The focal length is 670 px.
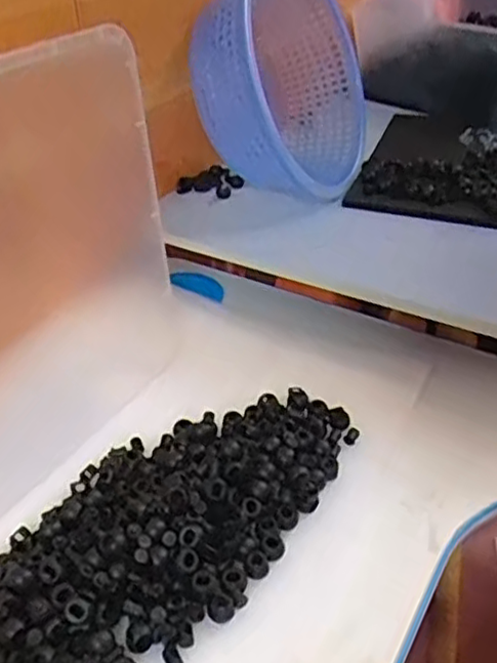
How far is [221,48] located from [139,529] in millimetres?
482

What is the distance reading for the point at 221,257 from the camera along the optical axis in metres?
0.713

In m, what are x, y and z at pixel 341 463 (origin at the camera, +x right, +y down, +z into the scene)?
(0.074, 0.104, 0.527)

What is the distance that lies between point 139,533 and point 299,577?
0.364 feet

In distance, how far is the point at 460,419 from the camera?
0.609 meters

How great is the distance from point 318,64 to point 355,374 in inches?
19.03

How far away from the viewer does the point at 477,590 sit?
121.2cm

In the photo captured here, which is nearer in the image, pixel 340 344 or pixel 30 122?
pixel 30 122

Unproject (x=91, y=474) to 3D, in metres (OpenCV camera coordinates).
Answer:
(-0.122, 0.112, 0.523)

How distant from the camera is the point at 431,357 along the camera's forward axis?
654 mm

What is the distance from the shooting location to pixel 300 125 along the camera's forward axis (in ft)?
2.988

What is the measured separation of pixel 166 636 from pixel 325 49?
2.473ft

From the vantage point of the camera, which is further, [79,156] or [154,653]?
[79,156]

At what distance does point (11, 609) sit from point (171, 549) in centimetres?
10.1

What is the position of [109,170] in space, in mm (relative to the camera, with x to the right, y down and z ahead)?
(-114, -132, 548)

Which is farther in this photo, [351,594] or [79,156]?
[79,156]

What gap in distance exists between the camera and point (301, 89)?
90.8cm

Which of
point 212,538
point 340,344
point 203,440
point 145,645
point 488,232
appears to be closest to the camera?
point 145,645

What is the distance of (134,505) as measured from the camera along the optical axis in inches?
18.27

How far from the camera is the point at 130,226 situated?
0.580 m

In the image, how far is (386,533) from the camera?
48.4 cm

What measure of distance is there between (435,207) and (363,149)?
0.580 ft

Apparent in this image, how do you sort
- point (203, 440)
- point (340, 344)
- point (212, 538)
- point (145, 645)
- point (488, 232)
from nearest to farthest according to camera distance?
point (145, 645), point (212, 538), point (203, 440), point (340, 344), point (488, 232)
